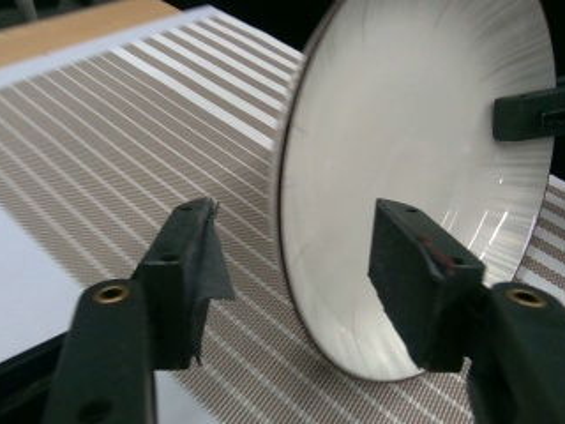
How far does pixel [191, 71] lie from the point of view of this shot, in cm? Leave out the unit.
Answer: 31.7
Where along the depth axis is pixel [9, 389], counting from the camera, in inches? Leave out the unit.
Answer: 2.3
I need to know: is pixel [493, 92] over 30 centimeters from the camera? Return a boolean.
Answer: false
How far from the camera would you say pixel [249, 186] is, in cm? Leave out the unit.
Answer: 24.4
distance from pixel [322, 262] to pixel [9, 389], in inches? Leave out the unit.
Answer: 4.6
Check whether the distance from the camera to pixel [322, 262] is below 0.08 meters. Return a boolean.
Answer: false
